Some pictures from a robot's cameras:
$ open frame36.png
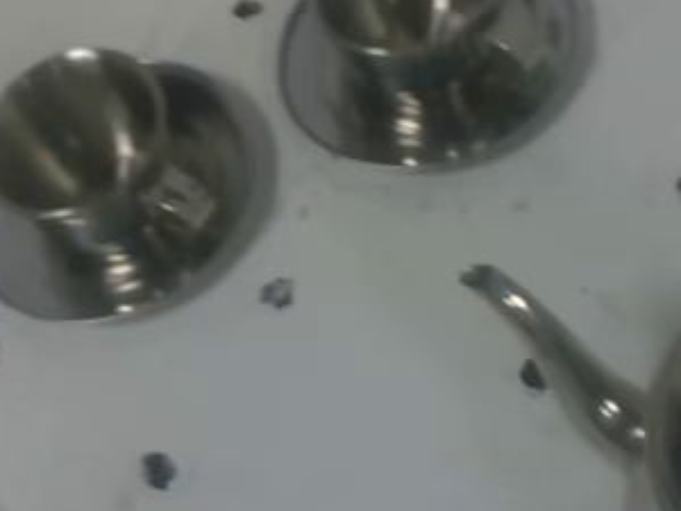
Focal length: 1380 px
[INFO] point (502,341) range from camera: 0.381 meters
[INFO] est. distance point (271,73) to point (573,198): 0.110 meters
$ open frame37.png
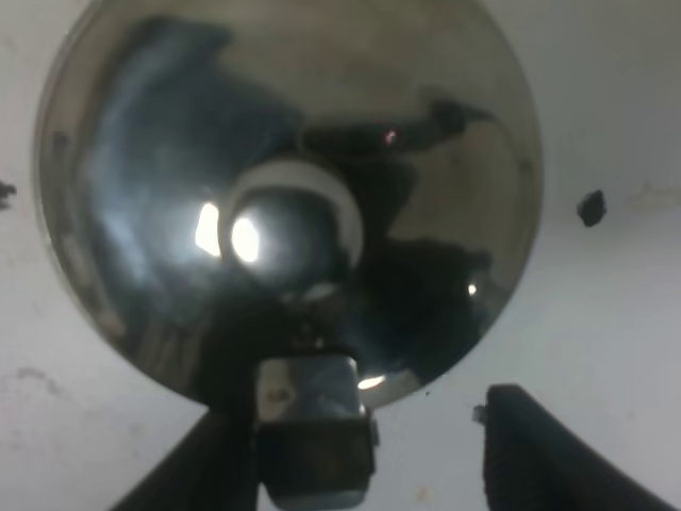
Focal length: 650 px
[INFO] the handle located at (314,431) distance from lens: 0.102 meters
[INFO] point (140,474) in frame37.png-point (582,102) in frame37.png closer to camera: point (582,102) in frame37.png
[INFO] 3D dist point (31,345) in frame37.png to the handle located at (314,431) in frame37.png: 0.131 meters
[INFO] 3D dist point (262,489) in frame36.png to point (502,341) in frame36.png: 0.078 meters
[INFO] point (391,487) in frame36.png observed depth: 0.369 meters
